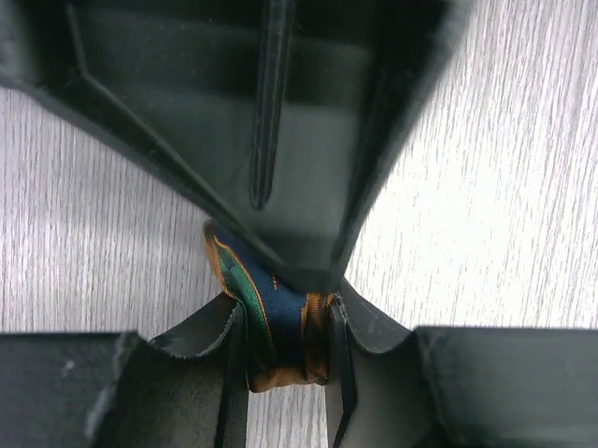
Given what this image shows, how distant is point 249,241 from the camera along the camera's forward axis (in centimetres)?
8.9

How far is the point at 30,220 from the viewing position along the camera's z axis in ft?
0.49

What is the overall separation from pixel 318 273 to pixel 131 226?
0.299ft

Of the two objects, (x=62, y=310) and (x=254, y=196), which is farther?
(x=62, y=310)

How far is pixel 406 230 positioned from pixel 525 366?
12.4 centimetres

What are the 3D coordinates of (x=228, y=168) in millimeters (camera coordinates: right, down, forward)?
(-15, -12, 76)

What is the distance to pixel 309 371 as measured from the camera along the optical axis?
11.3cm

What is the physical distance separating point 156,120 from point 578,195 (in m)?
0.17

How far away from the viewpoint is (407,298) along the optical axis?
0.16 meters

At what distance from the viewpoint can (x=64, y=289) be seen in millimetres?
151

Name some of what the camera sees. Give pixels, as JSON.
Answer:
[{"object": "tie", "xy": [278, 322]}]

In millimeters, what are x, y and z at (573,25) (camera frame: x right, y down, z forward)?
(112, -82, 149)

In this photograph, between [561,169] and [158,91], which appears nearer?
[158,91]

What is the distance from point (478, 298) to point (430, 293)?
0.071 feet

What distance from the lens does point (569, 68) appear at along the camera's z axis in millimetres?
151

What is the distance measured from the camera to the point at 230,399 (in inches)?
2.89

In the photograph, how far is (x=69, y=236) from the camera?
0.15 metres

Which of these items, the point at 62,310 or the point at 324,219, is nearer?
the point at 324,219
